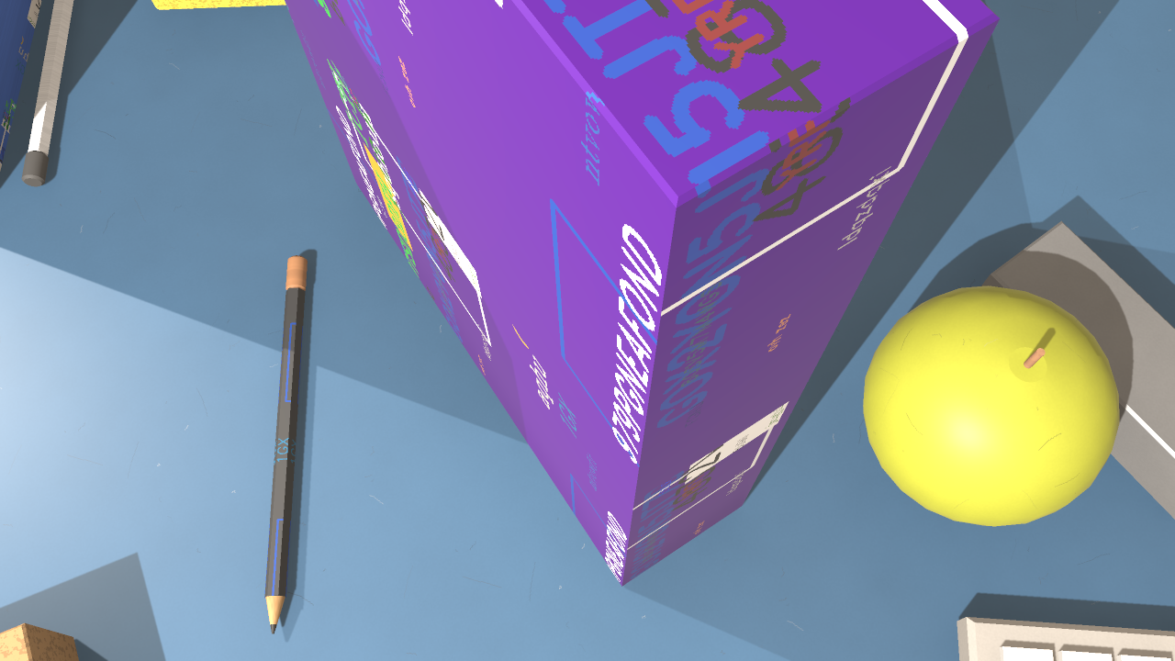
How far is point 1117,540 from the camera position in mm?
373

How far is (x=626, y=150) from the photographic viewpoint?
13.2cm

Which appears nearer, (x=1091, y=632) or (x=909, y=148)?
(x=909, y=148)

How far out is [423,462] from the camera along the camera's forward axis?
386mm

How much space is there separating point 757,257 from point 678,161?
0.036 meters

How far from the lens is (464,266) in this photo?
0.298 metres

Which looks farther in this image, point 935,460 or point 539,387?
point 935,460

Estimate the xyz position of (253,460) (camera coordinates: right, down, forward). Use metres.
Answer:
(-0.123, 0.048, 0.387)

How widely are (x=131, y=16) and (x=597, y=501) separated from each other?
1.057ft

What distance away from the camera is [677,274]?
14.6 cm

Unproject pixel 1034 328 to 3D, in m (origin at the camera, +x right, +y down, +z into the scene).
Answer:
(0.139, -0.001, 0.327)

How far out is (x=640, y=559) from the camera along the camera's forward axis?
1.118 ft

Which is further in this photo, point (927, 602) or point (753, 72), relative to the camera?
point (927, 602)

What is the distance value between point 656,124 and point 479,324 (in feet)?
0.681

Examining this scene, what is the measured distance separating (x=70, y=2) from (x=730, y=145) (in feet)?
1.425

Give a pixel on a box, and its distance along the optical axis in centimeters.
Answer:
[642, 211], 13.9 centimeters

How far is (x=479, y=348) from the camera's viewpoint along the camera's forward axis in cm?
36.4

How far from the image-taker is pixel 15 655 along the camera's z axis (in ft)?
1.068
